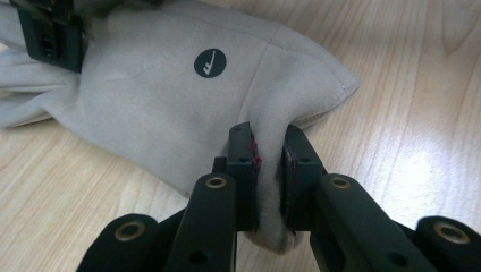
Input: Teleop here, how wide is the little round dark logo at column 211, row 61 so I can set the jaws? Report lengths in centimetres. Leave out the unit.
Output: 1.9
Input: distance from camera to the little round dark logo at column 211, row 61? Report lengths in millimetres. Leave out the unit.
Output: 143
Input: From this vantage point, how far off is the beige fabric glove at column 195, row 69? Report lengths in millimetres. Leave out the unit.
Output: 143
